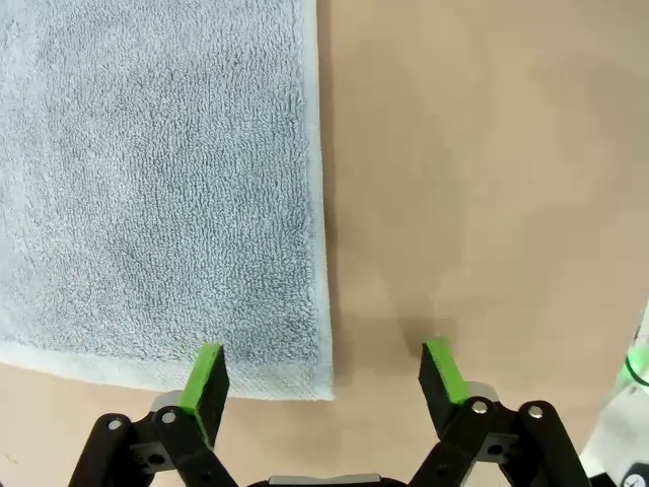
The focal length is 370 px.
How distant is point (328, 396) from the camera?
0.162m

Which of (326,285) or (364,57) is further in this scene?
(326,285)

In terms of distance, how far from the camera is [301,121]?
0.407ft

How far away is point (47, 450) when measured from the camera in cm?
20.5

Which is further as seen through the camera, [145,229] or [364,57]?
[145,229]

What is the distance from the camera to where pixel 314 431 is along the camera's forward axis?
0.170 m

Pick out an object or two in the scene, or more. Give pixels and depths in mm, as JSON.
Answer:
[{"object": "blue-grey towel", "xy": [153, 183], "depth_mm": 133}, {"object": "bare table", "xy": [487, 152], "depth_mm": 124}]

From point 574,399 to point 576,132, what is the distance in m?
0.143

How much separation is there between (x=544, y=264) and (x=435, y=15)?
4.26 inches

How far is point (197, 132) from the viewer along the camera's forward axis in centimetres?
12.7

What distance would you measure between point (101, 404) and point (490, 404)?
0.203 m

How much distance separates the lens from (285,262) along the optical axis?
0.462ft

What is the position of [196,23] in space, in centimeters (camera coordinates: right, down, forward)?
(-4.7, -8.4, 11.3)

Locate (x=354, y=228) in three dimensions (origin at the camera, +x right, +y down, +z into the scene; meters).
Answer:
(0.011, -0.008, 0.136)

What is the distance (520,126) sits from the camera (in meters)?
0.120

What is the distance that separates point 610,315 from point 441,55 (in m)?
0.148

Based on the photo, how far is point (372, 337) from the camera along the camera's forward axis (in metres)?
0.150
